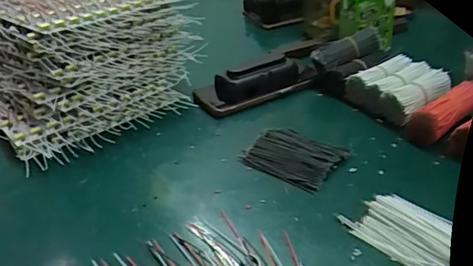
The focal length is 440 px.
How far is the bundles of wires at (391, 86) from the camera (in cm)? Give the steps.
Endpoints: (344, 96), (451, 79)
Actual size ≈ 12.4 cm
Size in pixels = √((451 − 344)² + (96 − 79)²) = 108 px
Distance = focal length × actual size / size in pixels = 440 × 12.4 / 108 = 50.5 cm
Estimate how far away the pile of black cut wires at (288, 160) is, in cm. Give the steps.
Endpoints: (239, 158), (349, 152)
Actual size ≈ 11.0 cm
Size in pixels = √((349 − 239)² + (158 − 152)²) = 110 px
Distance = focal length × actual size / size in pixels = 440 × 11.0 / 110 = 44.0 cm
